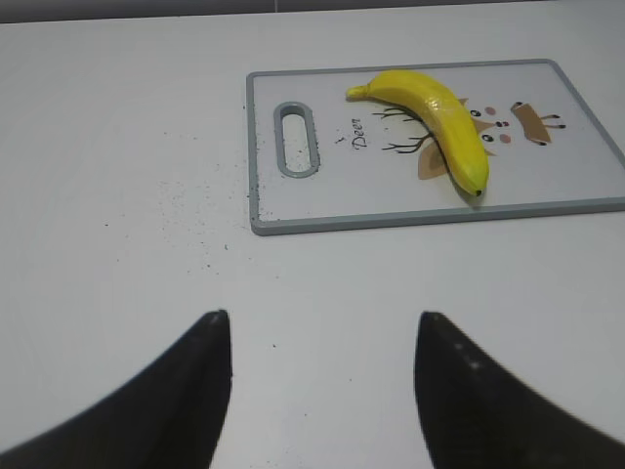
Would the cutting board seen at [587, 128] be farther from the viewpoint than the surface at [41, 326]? yes
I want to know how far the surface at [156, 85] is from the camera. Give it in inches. 21.7 in
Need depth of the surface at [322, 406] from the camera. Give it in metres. 0.322 m
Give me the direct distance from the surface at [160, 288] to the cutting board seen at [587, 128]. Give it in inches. 17.1 in
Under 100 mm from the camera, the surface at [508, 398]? yes
